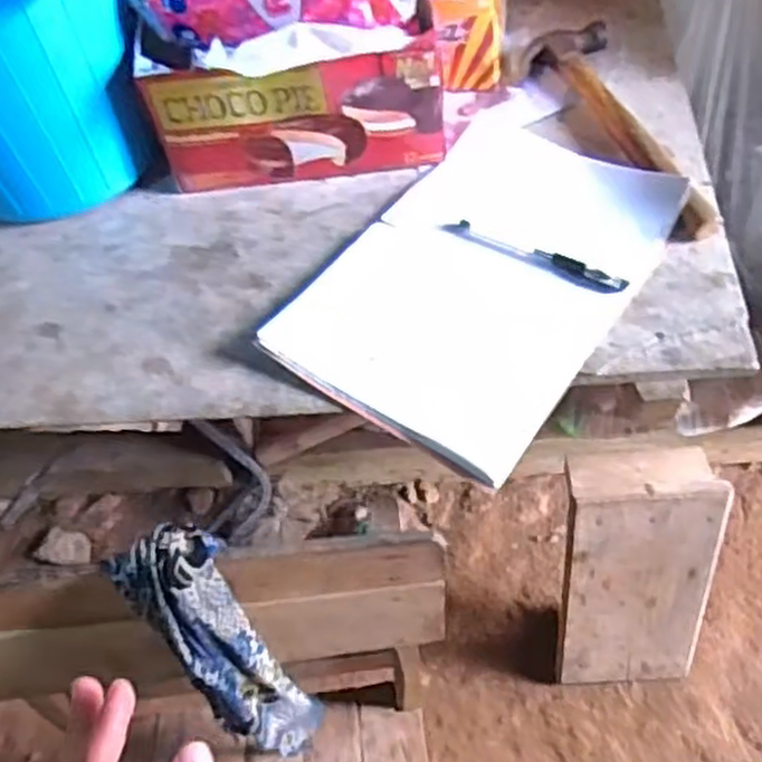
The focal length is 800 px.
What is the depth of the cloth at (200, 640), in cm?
67.3
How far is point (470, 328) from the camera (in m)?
0.629
